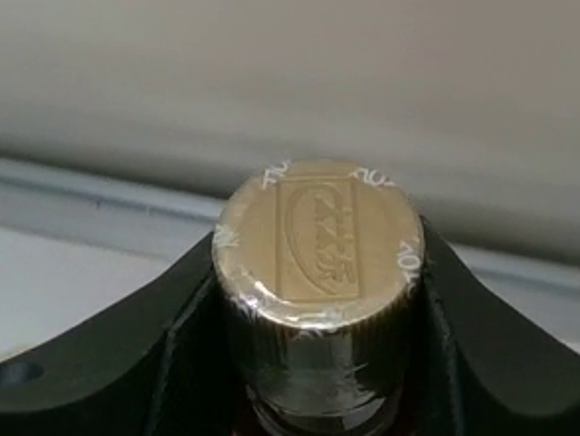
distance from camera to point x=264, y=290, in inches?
4.0 inches

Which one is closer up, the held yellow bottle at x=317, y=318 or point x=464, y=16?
the held yellow bottle at x=317, y=318

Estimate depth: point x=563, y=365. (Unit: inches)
3.1 inches

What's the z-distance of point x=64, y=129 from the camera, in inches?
16.5 inches

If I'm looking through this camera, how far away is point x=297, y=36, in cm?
33.4 centimetres

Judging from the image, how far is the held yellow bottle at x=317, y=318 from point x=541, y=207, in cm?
31.0 centimetres

